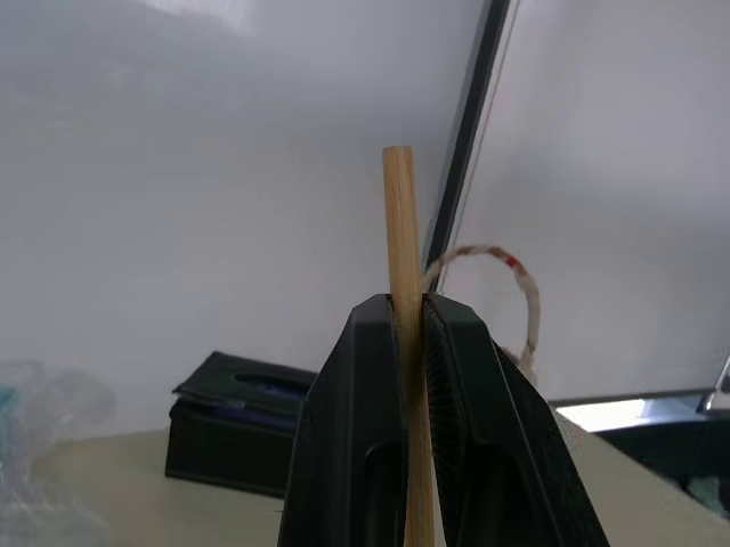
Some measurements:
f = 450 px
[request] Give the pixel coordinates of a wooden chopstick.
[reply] (399, 228)
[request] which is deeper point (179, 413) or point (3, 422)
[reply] Farther: point (179, 413)
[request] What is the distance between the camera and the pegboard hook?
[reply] I don't see the pegboard hook anywhere in the frame.
